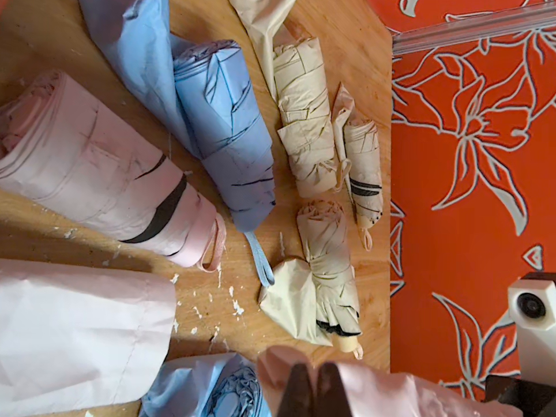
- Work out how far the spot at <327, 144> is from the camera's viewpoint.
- Approximately 45.1 centimeters
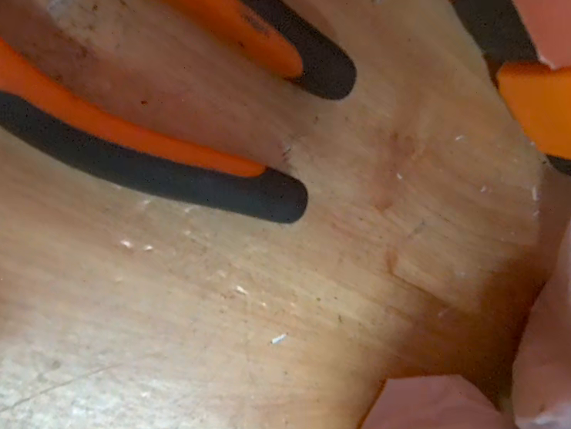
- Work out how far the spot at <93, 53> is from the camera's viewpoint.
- Approximately 12.0 centimeters
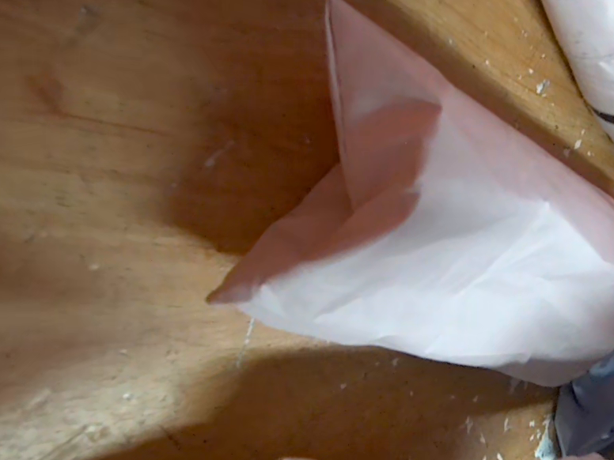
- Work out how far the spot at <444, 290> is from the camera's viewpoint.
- Approximately 12.8 centimeters
